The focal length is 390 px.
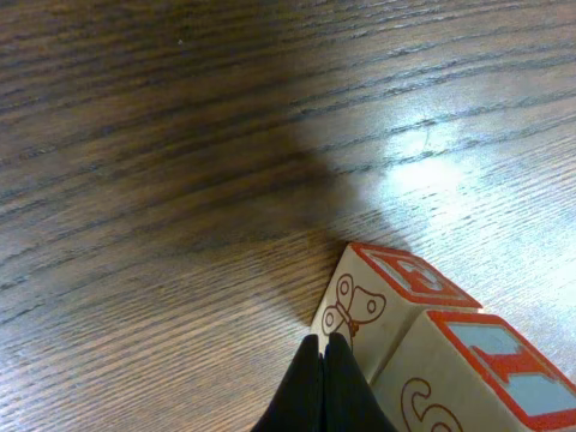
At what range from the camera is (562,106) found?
0.120 meters

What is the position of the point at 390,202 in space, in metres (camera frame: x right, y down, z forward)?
(0.030, -0.004, 0.110)

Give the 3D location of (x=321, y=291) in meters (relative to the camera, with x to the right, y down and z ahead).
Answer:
(0.010, 0.022, 0.113)

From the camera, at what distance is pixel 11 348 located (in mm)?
87

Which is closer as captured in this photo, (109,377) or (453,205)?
(109,377)

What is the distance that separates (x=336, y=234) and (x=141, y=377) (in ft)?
0.204

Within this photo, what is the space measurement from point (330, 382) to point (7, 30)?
79 mm

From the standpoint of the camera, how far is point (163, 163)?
3.27 inches

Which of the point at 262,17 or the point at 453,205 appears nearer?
the point at 262,17

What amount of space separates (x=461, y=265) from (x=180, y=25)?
0.114 metres

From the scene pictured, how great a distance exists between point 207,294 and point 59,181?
41mm

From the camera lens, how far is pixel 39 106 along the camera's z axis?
7.2cm

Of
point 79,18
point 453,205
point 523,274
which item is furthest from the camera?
point 523,274

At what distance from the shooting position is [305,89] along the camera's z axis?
8.7 centimetres

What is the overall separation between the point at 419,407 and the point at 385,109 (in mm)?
69

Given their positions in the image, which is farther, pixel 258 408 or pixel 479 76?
pixel 258 408

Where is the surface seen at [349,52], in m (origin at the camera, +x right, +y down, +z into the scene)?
(0.014, -0.037, 0.087)

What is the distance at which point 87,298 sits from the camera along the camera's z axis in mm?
89

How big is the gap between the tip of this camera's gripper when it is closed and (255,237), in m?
0.033

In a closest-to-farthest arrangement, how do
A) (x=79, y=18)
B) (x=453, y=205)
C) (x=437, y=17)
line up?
(x=79, y=18), (x=437, y=17), (x=453, y=205)

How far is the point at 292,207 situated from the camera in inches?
3.86

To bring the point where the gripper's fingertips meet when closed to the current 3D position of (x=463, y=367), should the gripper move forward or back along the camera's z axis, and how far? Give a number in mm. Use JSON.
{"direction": "back", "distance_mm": 25}

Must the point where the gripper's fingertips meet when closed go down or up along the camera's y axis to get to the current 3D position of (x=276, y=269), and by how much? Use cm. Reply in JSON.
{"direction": "up", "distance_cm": 2.0}

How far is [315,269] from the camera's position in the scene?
0.358ft

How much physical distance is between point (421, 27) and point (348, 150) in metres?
0.034

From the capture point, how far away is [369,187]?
4.11 inches

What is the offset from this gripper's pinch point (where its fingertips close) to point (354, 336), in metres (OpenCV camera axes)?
(0.008, -0.004, 0.001)
